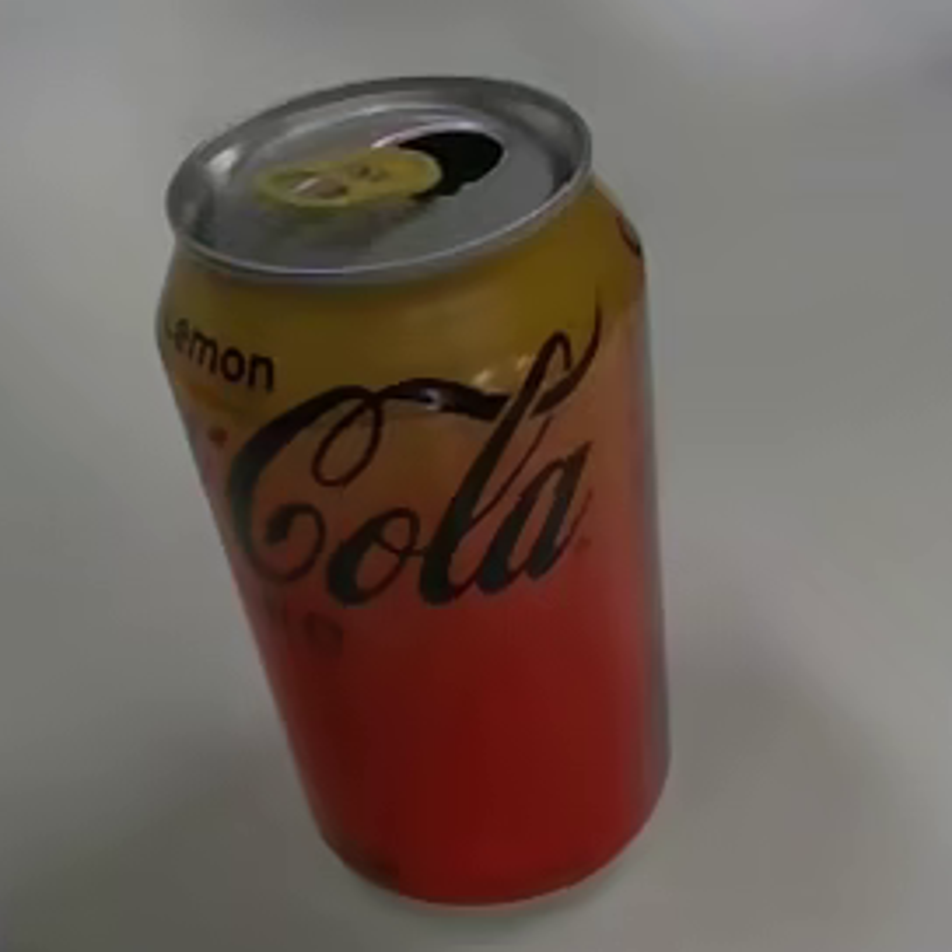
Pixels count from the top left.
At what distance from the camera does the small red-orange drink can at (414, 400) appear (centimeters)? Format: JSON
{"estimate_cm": 16.1}
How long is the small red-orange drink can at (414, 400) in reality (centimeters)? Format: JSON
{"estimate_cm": 12.7}
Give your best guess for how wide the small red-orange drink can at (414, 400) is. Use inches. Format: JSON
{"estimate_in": 2.4}
